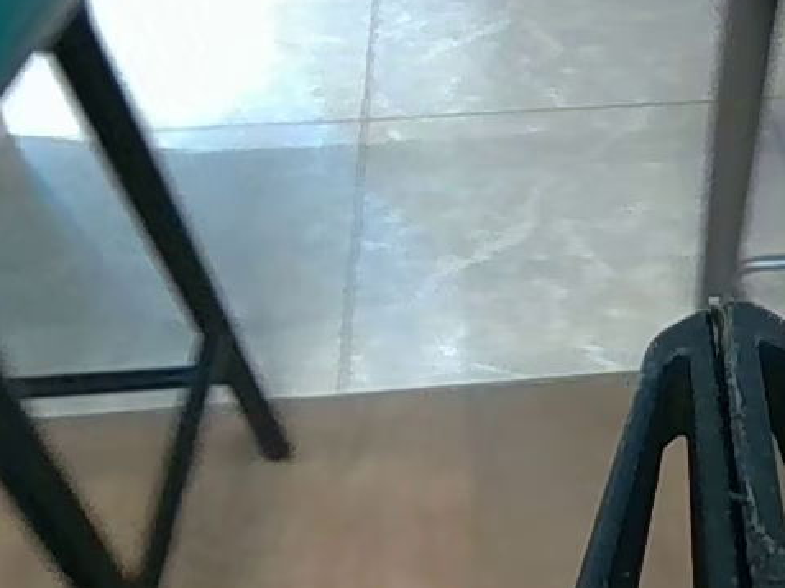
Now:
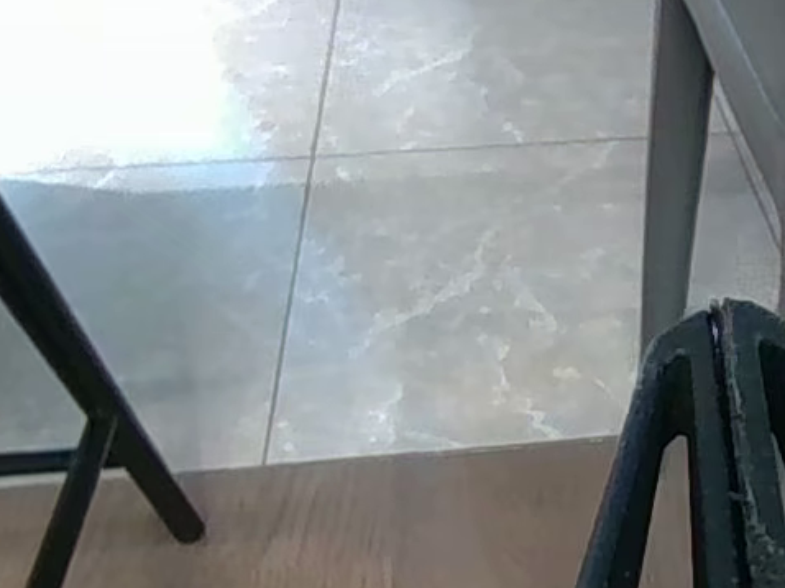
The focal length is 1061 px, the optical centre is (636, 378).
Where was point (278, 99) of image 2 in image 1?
[328, 67]
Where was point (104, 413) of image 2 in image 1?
[214, 332]
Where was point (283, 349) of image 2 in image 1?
[351, 291]
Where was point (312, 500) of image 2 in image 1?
[389, 424]
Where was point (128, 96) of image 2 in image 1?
[185, 64]
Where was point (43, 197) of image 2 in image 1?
hidden
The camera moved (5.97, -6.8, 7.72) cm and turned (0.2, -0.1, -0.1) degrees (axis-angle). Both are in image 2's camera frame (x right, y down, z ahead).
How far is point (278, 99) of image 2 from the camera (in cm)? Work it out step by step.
In image 1: (328, 67)
Lens distortion: small
Corrected for the turn = (328, 67) rotated by (-0.2, 0.1, 0.1) degrees = (331, 71)
Disparity in x = 331 − 278 = 53 px
Pixels from centre = 331 − 636 = -305 px
Depth = (focal length × move right − pixels from centre × move ahead) / disparity = (1061 × 5.97 − (-305) × 7.72) / 53 = (6334.17 − (-2354.6)) / 53 = 8688.77 / 53 = 163.9 cm
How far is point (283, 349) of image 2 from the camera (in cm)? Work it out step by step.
In image 1: (351, 291)
Lens distortion: small
Corrected for the turn = (351, 291) rotated by (-0.2, 0.1, 0.1) degrees = (353, 294)
Disparity in x = 353 − 283 = 70 px
Pixels from centre = 353 − 636 = -283 px
Depth = (focal length × move right − pixels from centre × move ahead) / disparity = (1061 × 5.97 − (-283) × 7.72) / 70 = (6334.17 − (-2184.76)) / 70 = 8518.93 / 70 = 121.7 cm
